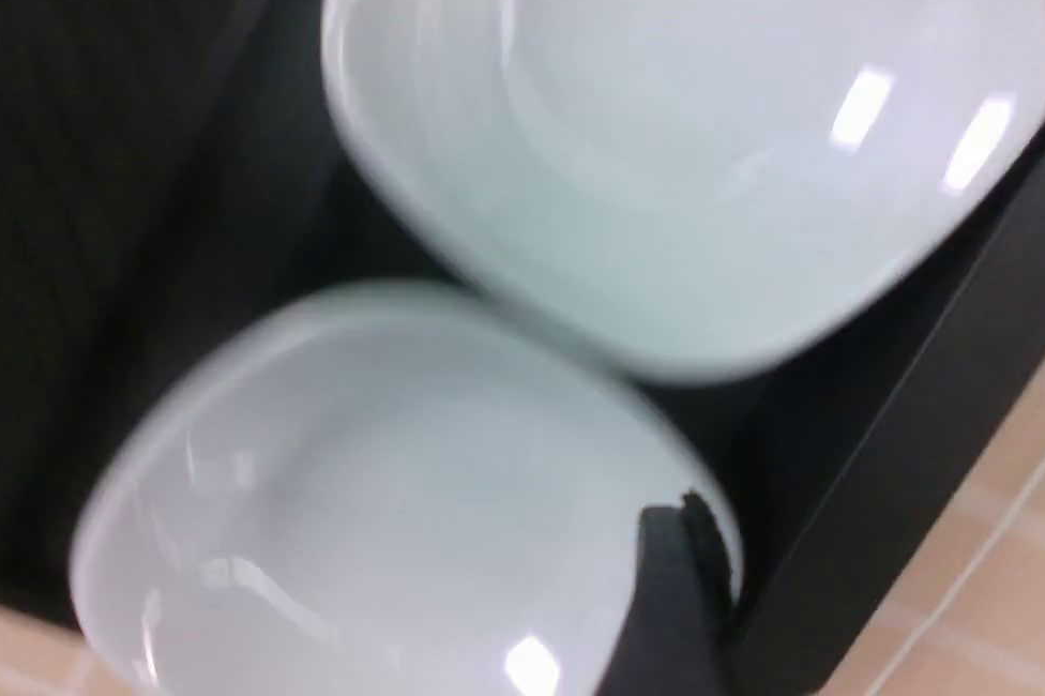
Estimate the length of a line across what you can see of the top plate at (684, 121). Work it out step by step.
Physical size ≈ 13.0 cm
Edge pixels: (351, 153), (1019, 153)
Size in the image = 1019 - 351 = 668 px
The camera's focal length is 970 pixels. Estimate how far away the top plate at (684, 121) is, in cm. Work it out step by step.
Distance = focal length × physical size / size in the image = 970 × 13.0 / 668 = 18.9 cm
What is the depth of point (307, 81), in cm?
20.7
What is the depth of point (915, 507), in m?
0.210
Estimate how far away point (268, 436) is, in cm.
21.2
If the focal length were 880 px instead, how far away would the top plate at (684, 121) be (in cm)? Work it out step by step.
Distance = focal length × physical size / size in the image = 880 × 13.0 / 668 = 17.1 cm
